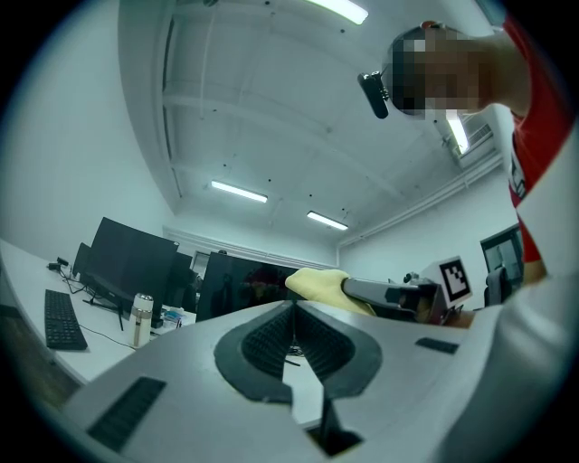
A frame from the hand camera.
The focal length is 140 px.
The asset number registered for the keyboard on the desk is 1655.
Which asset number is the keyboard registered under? The keyboard is registered under asset number 1655.
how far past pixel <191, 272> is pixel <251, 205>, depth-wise 2.61 meters
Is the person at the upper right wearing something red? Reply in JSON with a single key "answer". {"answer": "yes"}
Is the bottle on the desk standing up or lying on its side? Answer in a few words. Standing upright
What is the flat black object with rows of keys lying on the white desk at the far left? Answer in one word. Keyboard
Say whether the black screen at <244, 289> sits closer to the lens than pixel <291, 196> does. Yes
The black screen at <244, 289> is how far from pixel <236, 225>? 3.53 meters
